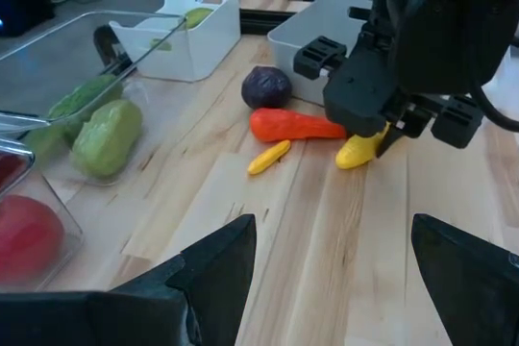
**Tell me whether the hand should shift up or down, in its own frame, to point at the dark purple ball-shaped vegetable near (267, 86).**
up

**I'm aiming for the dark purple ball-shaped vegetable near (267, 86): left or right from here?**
left

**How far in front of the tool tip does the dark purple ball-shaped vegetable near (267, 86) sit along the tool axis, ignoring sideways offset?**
12 in

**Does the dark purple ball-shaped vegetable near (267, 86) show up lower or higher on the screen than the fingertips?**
higher

